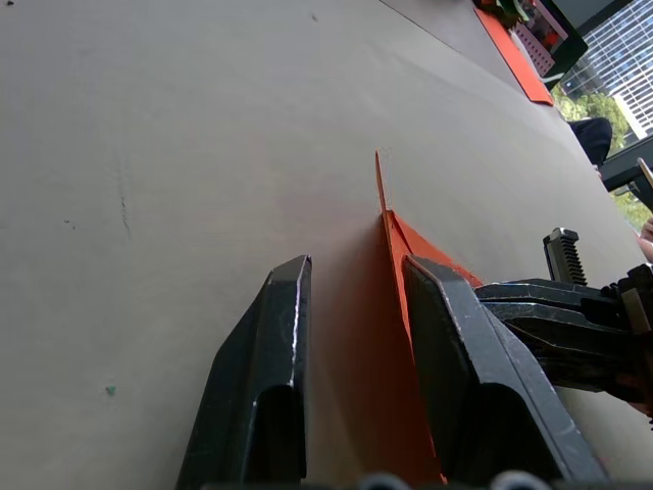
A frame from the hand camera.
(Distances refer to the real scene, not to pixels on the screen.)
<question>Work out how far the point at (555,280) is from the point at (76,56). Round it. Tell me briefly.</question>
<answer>Roughly 22 centimetres in a straight line.</answer>
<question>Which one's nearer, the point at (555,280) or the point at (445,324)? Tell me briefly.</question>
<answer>That's the point at (445,324).</answer>
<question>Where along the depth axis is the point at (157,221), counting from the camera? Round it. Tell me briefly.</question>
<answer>I'd say 10 centimetres.</answer>
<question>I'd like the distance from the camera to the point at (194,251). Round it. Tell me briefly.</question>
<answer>Looks like 10 centimetres.</answer>
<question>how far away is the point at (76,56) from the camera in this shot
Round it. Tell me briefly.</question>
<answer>The depth is 11 centimetres.</answer>
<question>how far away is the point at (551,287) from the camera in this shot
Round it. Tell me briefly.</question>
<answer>It's about 17 centimetres away.</answer>
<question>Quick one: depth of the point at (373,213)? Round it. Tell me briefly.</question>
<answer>Looks like 16 centimetres.</answer>
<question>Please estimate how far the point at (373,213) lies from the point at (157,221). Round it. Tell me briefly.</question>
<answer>That's roughly 9 centimetres.</answer>
